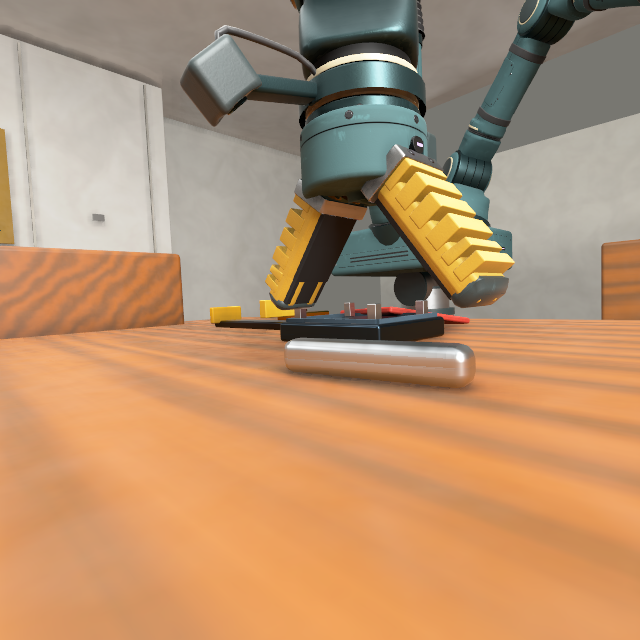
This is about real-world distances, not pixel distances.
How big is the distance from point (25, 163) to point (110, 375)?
335.4 cm

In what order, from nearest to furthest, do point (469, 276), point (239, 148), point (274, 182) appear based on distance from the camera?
point (469, 276)
point (239, 148)
point (274, 182)

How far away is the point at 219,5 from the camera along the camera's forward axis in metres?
2.591

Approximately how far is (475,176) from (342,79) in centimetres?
97.8

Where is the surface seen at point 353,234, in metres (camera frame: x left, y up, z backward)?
(-0.077, 0.196, -0.919)

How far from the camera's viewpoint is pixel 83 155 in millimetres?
3045

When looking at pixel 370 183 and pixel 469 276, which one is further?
pixel 370 183

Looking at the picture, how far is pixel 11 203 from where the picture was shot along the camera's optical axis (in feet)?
8.994

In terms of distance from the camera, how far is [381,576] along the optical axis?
2.71 inches

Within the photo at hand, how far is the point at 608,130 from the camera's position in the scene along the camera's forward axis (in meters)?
4.719

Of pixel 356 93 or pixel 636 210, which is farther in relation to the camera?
pixel 636 210

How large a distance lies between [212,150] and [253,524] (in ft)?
16.295

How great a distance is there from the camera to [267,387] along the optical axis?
0.723ft

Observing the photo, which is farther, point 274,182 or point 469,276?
point 274,182

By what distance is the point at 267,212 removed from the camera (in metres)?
5.045

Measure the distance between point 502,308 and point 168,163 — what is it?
15.432ft

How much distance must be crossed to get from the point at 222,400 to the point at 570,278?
5909 millimetres

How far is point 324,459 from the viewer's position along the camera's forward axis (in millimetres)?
119

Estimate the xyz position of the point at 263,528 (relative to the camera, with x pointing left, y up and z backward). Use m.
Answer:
(0.012, -0.044, -0.085)

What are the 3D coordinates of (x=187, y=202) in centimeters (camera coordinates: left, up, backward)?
(142.2, 126.1, -429.3)

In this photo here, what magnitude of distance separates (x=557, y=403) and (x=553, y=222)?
5963mm

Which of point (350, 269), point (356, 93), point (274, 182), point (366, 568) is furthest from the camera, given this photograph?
point (274, 182)

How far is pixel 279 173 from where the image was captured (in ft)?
16.976
